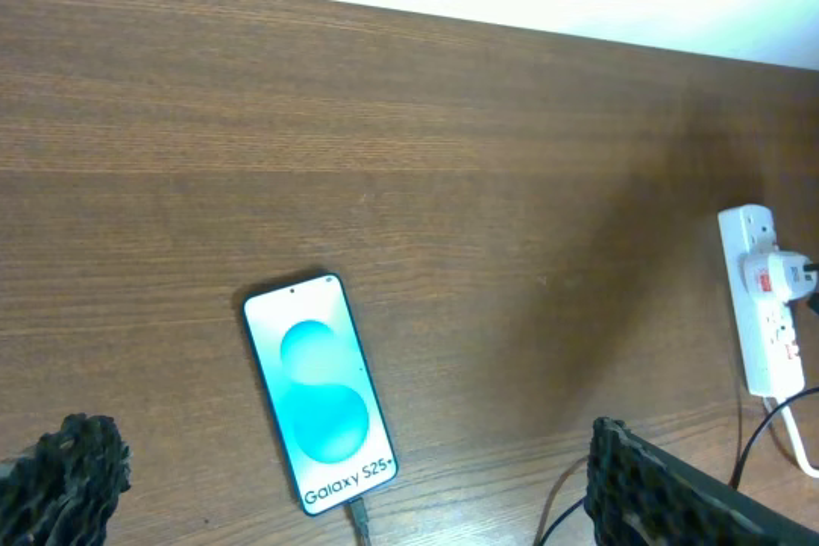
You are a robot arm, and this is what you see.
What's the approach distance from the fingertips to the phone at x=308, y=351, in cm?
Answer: 21.9
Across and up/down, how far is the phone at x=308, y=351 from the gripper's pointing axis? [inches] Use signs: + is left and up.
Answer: 1.6, -5.1
